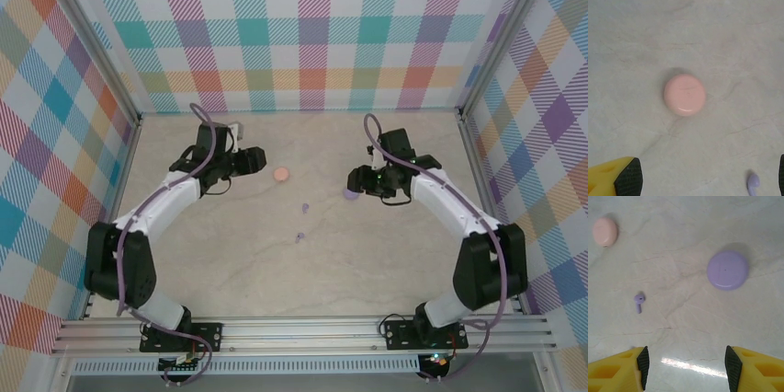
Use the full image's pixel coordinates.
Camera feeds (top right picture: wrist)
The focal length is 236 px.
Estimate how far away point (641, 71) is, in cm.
27.5
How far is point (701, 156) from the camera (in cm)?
27.7
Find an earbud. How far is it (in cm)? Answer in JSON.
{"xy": [753, 184], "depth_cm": 28.8}
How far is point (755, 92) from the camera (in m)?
0.339
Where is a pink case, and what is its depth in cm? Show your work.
Pixel: (684, 94)
Endpoints: (663, 95), (705, 95)
Size in the image = 705 - 663 = 42 px
Real size ≈ 4.9 cm
Distance = focal length * real size / size in the image = 236 * 4.9 / 42 = 27.5 cm
